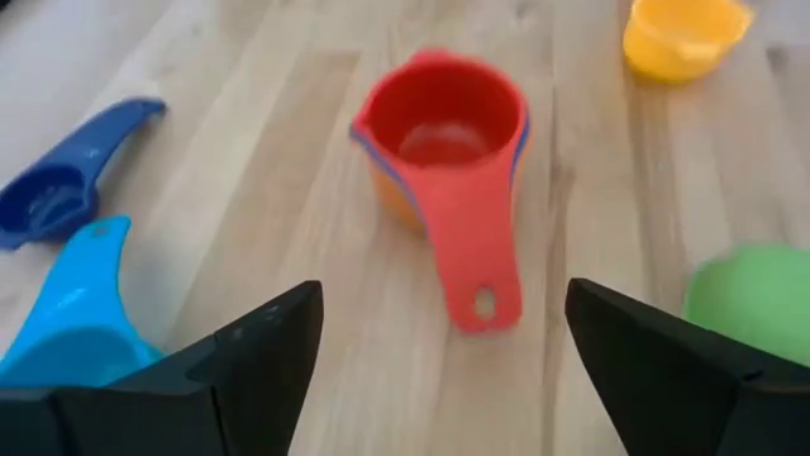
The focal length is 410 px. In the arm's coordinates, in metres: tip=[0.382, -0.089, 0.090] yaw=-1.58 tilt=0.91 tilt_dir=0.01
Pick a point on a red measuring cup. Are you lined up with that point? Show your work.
Red measuring cup: pixel (442, 133)
Going straight down, the gripper lands at: (436, 383)
Offset right in the image ≈ 0.007 m
Offset up in the image ≈ 0.133 m
Image right, in the arm's axes = (cos(yaw), sin(yaw)) = (cos(-1.58), sin(-1.58)) = (-0.009, -1.000)
Image up, in the arm's axes = (-sin(yaw), cos(yaw)) = (1.000, -0.009)
Move = offset right × image right + offset up × image up = 0.007 × (-0.009, -1.000) + 0.133 × (1.000, -0.009) = (0.133, -0.008) m
New position = tip + move = (0.382, -0.089) + (0.133, -0.008) = (0.515, -0.097) m
Distance to move = √(0.133² + (-0.008)²) = 0.133 m
Lined up (within 0.02 m)? 0.133 ≥ 0.02, so no
